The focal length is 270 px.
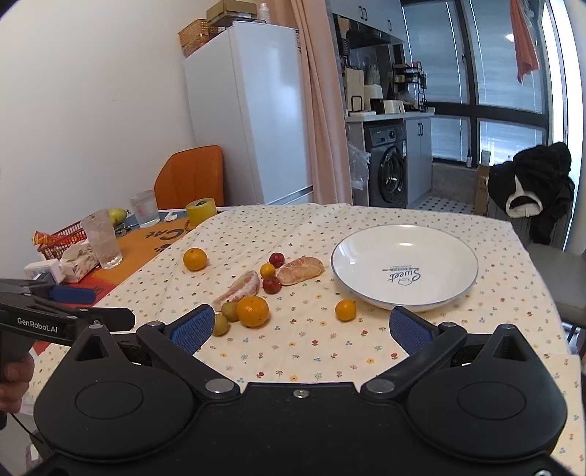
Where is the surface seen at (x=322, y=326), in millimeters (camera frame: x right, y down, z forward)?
(26, 100, 315)

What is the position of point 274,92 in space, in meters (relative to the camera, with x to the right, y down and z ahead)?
(-0.121, -0.673, 1.097)

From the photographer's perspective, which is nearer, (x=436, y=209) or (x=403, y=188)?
(x=403, y=188)

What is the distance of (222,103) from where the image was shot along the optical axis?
110.9cm

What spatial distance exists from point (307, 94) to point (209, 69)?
0.506 metres

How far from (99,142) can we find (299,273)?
51.39 inches

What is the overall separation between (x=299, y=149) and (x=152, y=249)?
0.919m

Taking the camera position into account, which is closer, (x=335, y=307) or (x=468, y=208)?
(x=335, y=307)

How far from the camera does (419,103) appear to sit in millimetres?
2308

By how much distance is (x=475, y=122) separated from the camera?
2125mm

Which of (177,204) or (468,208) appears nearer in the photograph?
(177,204)

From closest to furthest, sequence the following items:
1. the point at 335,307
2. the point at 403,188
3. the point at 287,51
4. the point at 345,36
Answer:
the point at 335,307 → the point at 287,51 → the point at 345,36 → the point at 403,188

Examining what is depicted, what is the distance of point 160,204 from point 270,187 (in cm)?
63.0

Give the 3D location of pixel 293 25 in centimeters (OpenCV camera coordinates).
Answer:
(-4.3, -113.8, 110.1)

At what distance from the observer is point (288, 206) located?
708mm

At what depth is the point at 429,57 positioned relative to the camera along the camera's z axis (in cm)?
214.7

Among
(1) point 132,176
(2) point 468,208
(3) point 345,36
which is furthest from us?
(2) point 468,208

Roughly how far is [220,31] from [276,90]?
47.6 centimetres

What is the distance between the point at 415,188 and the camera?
2352mm

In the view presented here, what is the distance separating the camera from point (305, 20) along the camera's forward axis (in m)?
1.057

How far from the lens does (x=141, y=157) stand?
1.226m

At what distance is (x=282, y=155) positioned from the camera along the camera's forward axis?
122.4cm

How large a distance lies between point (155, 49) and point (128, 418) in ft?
5.542
